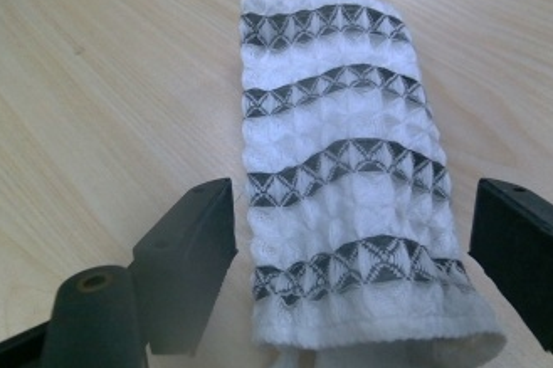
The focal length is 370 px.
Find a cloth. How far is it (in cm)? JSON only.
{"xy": [367, 298], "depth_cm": 8.7}
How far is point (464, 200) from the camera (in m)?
0.142
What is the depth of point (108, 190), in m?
0.151
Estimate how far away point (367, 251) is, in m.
0.094
